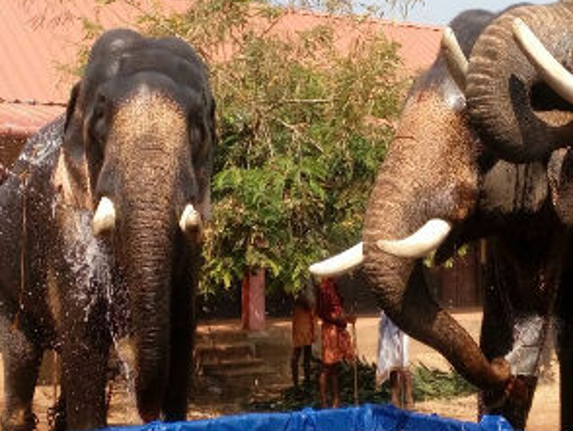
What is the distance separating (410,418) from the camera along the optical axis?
5931mm

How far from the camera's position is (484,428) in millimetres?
5334

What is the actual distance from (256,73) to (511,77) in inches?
258

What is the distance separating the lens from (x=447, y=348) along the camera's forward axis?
5.06 m

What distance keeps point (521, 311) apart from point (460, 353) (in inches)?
23.7

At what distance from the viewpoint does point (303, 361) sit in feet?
42.3

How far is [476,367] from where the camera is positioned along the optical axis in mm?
5264

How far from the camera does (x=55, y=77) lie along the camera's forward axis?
580 inches

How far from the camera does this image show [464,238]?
5.25 m

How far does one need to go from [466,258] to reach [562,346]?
37.6 ft

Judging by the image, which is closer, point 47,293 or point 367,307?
point 47,293

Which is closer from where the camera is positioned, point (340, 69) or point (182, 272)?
point (182, 272)

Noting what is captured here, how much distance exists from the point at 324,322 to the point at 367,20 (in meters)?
3.01

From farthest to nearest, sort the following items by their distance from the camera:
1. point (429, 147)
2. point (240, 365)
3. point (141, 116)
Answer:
point (240, 365) → point (141, 116) → point (429, 147)

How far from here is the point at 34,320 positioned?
8.00 meters

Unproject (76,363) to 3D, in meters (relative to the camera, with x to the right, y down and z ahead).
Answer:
(-1.11, 0.79, 6.48)

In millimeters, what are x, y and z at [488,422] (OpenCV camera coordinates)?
(907, 930, 5345)

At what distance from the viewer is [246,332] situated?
1440 centimetres

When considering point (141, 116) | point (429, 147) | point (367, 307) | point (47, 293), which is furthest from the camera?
point (367, 307)

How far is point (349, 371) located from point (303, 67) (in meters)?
3.53

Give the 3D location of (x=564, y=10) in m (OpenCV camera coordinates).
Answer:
(1.13, -0.83, 4.85)

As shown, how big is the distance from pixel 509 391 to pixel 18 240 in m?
3.65

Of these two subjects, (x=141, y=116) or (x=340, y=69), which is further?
(x=340, y=69)
